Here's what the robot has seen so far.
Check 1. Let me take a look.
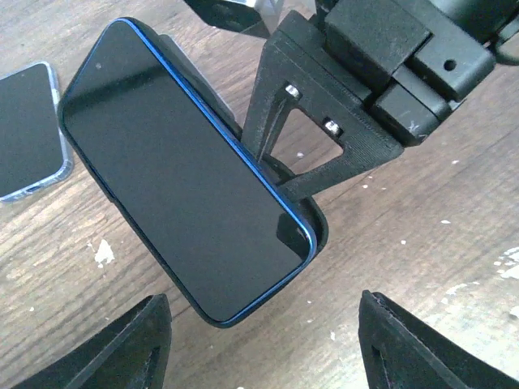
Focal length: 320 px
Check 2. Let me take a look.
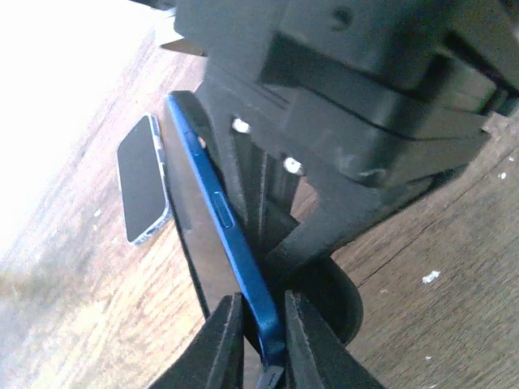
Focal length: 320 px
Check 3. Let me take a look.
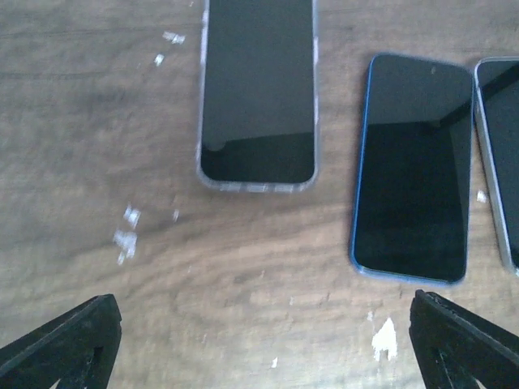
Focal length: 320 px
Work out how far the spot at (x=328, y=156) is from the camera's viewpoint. 20.6cm or so.
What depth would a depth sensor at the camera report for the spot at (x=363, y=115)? Depth: 20.5cm.
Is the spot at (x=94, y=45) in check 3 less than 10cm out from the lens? No
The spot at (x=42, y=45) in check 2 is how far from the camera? That's 46.6cm.
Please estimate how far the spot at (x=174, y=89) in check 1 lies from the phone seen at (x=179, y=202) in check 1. That's roughly 5.2cm.
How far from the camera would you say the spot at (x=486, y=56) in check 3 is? The depth is 22.8cm.
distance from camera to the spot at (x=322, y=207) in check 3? Close to 19.9cm.
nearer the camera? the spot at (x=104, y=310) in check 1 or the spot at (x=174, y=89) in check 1 Should be the spot at (x=174, y=89) in check 1.
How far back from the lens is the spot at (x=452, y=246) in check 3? The spot at (x=452, y=246) in check 3 sits about 19.2cm away.
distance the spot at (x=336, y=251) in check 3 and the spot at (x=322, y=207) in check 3 About 2.8cm, straight-line.
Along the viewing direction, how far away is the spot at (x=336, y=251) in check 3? I'd estimate 19.4cm.
